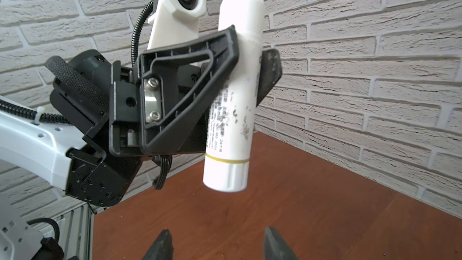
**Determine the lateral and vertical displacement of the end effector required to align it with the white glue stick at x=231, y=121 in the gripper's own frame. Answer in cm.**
0.8cm right; 4.9cm up

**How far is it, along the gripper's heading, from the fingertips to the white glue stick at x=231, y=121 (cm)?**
2.3cm

